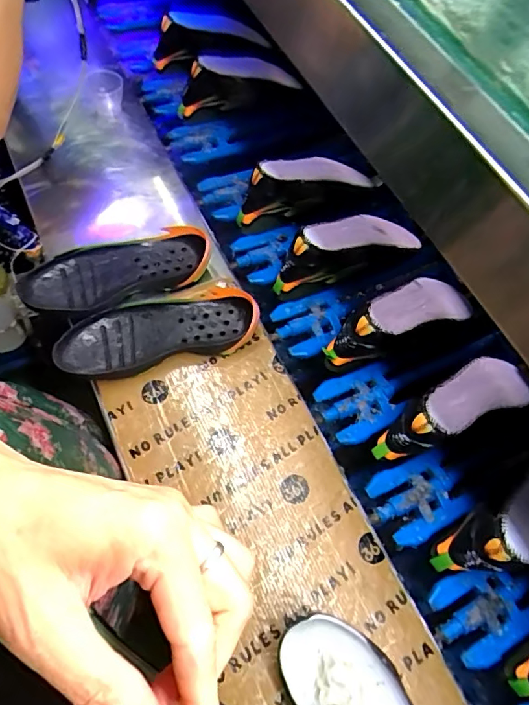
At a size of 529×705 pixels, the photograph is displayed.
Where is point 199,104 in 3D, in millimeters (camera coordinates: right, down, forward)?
(-121, -464, 875)

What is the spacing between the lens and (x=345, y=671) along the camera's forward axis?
0.458 metres

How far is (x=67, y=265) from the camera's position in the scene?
2.122 ft

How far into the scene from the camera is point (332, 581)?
51.6 cm

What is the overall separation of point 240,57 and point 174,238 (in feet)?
1.570

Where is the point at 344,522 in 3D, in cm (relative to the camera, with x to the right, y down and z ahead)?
(9.3, 19.8, 54.6)

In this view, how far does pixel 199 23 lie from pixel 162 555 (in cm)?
113.2

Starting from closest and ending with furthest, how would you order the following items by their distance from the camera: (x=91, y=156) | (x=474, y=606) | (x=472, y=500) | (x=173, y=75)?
(x=474, y=606) < (x=472, y=500) < (x=91, y=156) < (x=173, y=75)

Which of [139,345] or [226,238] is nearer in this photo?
[139,345]

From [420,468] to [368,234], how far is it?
360mm

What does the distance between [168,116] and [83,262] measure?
1.398 ft

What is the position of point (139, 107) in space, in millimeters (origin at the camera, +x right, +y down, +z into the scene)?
(-225, -441, 841)

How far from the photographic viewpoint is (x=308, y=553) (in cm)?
52.7

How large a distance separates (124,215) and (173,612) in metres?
0.706

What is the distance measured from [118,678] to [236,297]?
0.503m

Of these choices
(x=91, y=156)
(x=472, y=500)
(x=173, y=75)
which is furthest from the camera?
(x=173, y=75)

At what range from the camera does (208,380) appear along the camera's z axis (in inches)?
24.14

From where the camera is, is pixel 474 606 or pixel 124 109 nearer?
pixel 474 606

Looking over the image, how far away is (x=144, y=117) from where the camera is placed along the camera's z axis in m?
0.832

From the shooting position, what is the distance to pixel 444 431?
556 millimetres

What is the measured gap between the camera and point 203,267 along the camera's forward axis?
659 millimetres

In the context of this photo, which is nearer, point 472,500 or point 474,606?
point 474,606

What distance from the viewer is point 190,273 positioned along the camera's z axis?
25.88 inches
